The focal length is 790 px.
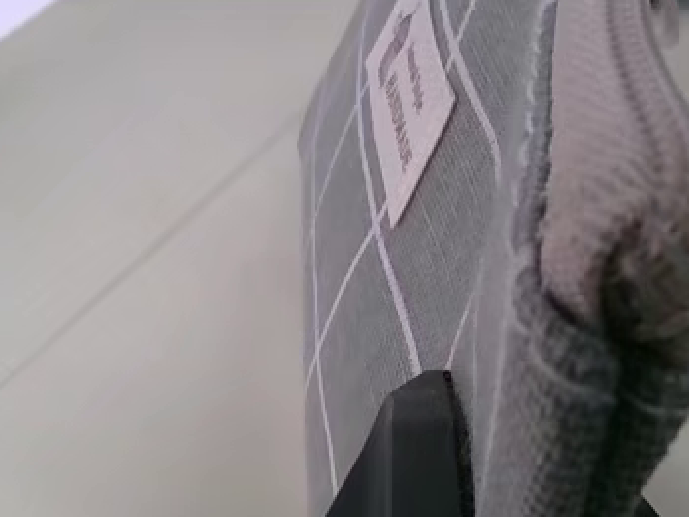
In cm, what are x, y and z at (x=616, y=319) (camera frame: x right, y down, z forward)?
(1.9, 0.4, 5.4)

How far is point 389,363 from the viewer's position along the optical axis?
130 mm

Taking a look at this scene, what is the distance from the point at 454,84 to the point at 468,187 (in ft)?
0.069

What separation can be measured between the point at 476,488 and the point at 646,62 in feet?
0.134

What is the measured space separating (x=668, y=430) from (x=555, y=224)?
0.017m

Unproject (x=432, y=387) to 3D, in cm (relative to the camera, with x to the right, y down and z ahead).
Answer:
(0.9, 1.4, 8.2)

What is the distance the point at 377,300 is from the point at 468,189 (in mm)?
33

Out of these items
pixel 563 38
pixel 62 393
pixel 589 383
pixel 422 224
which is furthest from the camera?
pixel 62 393

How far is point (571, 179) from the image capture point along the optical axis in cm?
6.1

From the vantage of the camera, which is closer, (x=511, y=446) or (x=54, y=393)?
(x=511, y=446)

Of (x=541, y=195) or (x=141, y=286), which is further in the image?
(x=141, y=286)

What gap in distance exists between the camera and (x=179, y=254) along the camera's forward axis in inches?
11.84

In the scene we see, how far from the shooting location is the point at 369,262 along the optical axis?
0.487ft

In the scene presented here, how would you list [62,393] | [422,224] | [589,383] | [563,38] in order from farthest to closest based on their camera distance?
[62,393] > [422,224] > [563,38] > [589,383]

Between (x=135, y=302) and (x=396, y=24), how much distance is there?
0.160 meters

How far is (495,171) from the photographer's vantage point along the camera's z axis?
0.104 m

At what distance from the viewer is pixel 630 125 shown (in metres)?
0.062

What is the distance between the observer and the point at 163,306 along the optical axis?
0.279 m

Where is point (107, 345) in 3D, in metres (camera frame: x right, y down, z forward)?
(-0.081, 0.030, 0.273)

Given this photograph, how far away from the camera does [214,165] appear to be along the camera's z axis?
0.344 meters

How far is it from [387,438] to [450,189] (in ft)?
0.189

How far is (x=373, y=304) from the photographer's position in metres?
0.142

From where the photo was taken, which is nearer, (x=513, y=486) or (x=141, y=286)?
(x=513, y=486)
